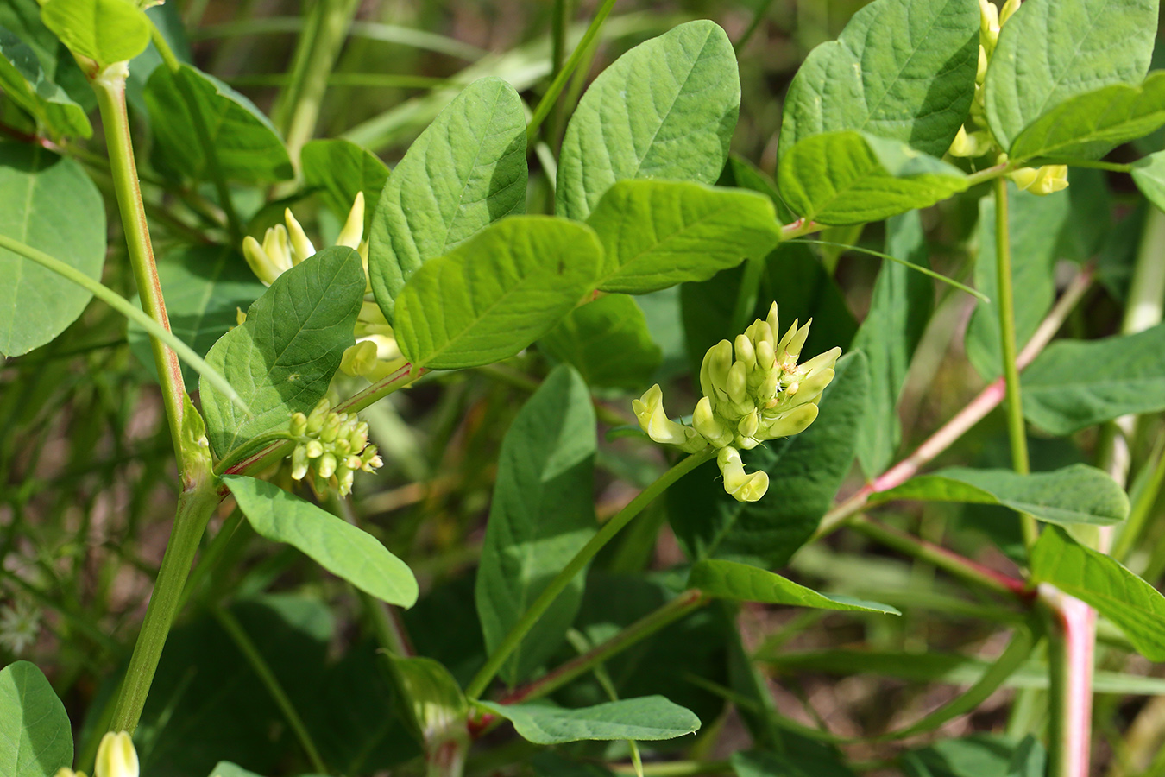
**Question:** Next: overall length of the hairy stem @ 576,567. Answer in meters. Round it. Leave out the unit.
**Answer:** 0.05

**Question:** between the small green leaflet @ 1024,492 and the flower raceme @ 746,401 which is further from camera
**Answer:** small green leaflet

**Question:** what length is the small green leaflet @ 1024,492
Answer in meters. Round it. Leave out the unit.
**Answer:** 0.04

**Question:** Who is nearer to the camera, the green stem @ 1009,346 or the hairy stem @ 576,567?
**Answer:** hairy stem

